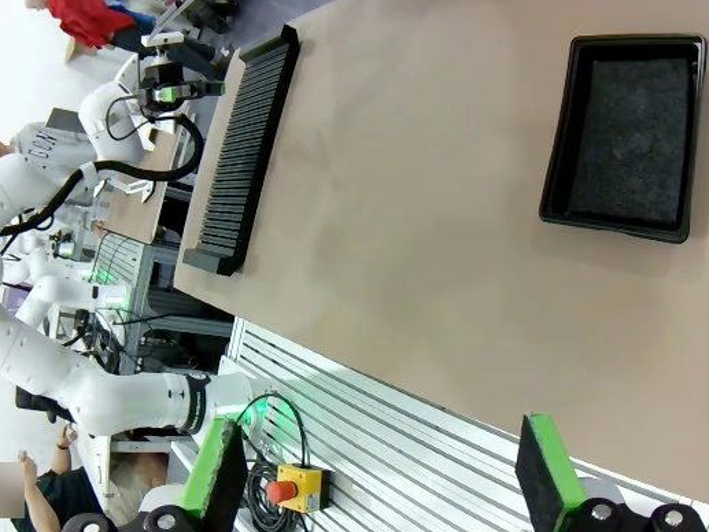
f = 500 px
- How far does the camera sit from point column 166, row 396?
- 90.9 cm
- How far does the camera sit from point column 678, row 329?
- 33.2 cm
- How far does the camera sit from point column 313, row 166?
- 75.6 cm
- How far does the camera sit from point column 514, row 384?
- 43.6 cm
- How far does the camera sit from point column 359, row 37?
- 73.6 cm
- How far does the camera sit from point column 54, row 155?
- 237.9 cm
